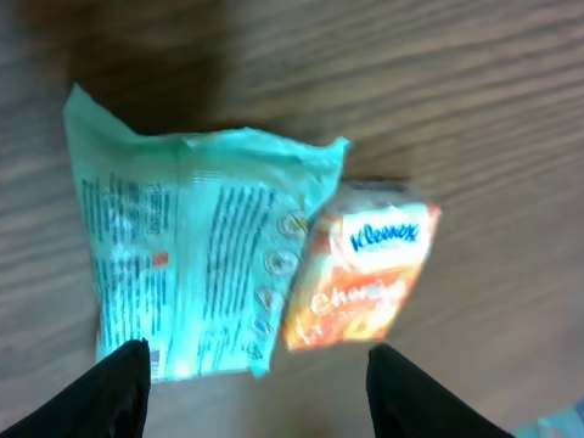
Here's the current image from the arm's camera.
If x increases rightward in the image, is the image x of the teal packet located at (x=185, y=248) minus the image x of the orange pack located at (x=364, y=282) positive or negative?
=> negative
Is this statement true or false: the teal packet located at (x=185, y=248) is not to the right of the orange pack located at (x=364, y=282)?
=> true
